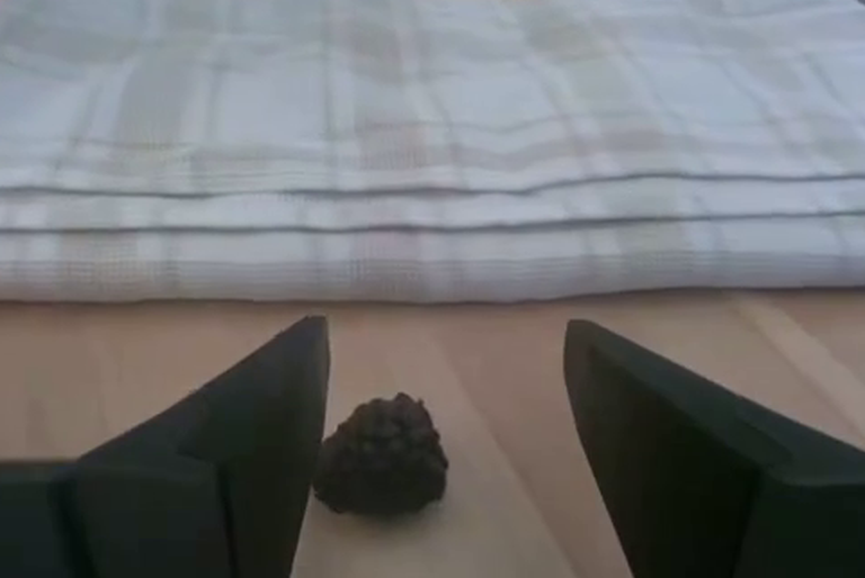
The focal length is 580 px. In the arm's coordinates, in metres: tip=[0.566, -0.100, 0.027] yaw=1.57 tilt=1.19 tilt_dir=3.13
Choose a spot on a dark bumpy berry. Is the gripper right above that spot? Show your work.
Dark bumpy berry: pixel (382, 456)
Spot straight below the gripper: (438, 436)
Gap right in the picture ≈ -0.012 m
Gap up in the picture ≈ -0.014 m
Picture right, in the arm's axes = (cos(yaw), sin(yaw)) = (cos(1.57), sin(1.57)) = (0.001, 1.000)
Picture up, in the arm's axes = (-sin(yaw), cos(yaw)) = (-1.000, 0.001)
Move = gap right · picture right + gap up · picture up = -0.012 · (0.001, 1.000) + (-0.014) · (-1.000, 0.001) = (0.014, -0.012) m
Goal = tip + move = (0.566, -0.100) + (0.014, -0.012) = (0.580, -0.112) m
Length of the move = √(0.014² + (-0.012)²) = 0.018 m
Lined up (within 0.02 m)? 0.018 < 0.02, so yes
